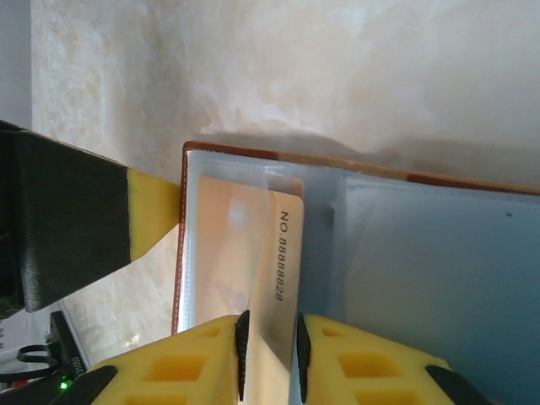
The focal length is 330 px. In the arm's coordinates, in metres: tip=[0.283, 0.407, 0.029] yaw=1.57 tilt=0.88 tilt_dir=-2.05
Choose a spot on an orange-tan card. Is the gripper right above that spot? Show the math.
Orange-tan card: at (283, 245)
Going straight down, the gripper lands at: (289, 324)
Offset right in the image ≈ -0.004 m
Offset up in the image ≈ 0.023 m
Image right, in the arm's axes = (cos(yaw), sin(yaw)) = (cos(1.57), sin(1.57)) = (0.001, 1.000)
Image up, in the arm's axes = (-sin(yaw), cos(yaw)) = (-1.000, 0.001)
Move = offset right × image right + offset up × image up = -0.004 × (0.001, 1.000) + 0.023 × (-1.000, 0.001) = (-0.023, -0.004) m
New position = tip + move = (0.283, 0.407) + (-0.023, -0.004) = (0.260, 0.403) m
Length of the move = √((-0.023)² + (-0.004)²) = 0.023 m
Lined up (within 0.02 m)? 0.023 ≥ 0.02, so no
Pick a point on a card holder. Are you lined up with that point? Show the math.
Card holder: at (440, 278)
Going straight down, the gripper lands at: (289, 324)
Offset right in the image ≈ 0.038 m
Offset up in the image ≈ 0.019 m
Image right, in the arm's axes = (cos(yaw), sin(yaw)) = (cos(1.57), sin(1.57)) = (0.001, 1.000)
Image up, in the arm's axes = (-sin(yaw), cos(yaw)) = (-1.000, 0.001)
Move = offset right × image right + offset up × image up = 0.038 × (0.001, 1.000) + 0.019 × (-1.000, 0.001) = (-0.019, 0.038) m
New position = tip + move = (0.283, 0.407) + (-0.019, 0.038) = (0.264, 0.445) m
Length of the move = √((-0.019)² + 0.038²) = 0.042 m
Lined up (within 0.02 m)? 0.042 ≥ 0.02, so no
